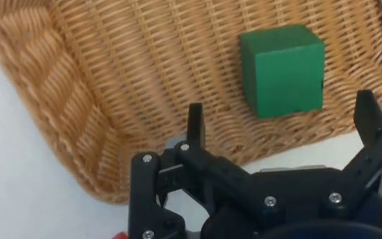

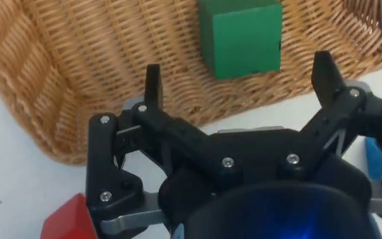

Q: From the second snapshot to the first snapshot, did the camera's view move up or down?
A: Up.
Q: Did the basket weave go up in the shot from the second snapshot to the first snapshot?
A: No.
